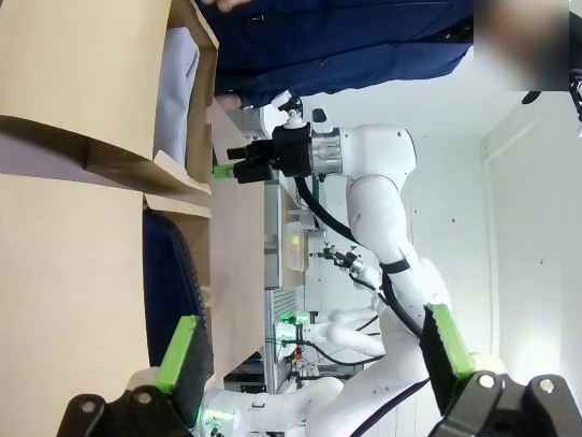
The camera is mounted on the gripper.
Would you say point (x=313, y=160) sits under 20 in away from the camera? Write 1 for yes and 0 for no.
Answer:
0
Would you say point (x=244, y=351) sits under 18 in away from the camera? Write 1 for yes and 0 for no.
Answer:
0
Would you say point (x=25, y=347) sits under 4 in away from the camera? Write 1 for yes and 0 for no.
Answer:
0
Would you say point (x=160, y=260) sits under 40 in away from the camera? Write 1 for yes and 0 for no.
Answer:
1
Would you say point (x=515, y=194) sits under 300 in away from the camera? Write 1 for yes and 0 for no.
Answer:
1
Would you say point (x=566, y=307) sits under 200 in away from the camera? Write 1 for yes and 0 for no.
Answer:
1
